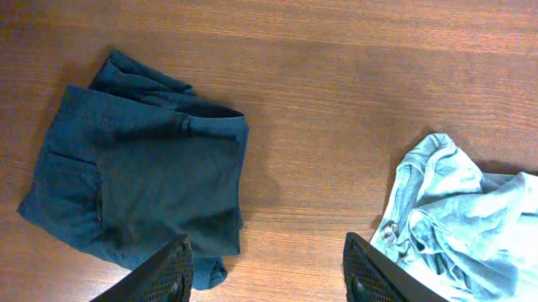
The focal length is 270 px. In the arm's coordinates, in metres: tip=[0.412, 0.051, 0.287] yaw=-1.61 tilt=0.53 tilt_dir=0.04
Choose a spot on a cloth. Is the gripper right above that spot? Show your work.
Cloth: at (137, 173)
Going straight down, the gripper lands at: (277, 189)
Error right in the picture ≈ -0.163 m
Error up in the picture ≈ 0.022 m
Picture right, in the arm's axes = (cos(yaw), sin(yaw)) = (cos(-1.61), sin(-1.61)) = (-0.039, -0.999)
Picture up, in the arm's axes = (-sin(yaw), cos(yaw)) = (0.999, -0.039)
Move = error right × picture right + error up × picture up = -0.163 × (-0.039, -0.999) + 0.022 × (0.999, -0.039) = (0.028, 0.162) m
New position = tip + move = (0.412, 0.051) + (0.028, 0.162) = (0.440, 0.213) m
Distance to move = √(0.028² + 0.162²) = 0.164 m
Lined up (within 0.02 m)? 0.164 ≥ 0.02, so no
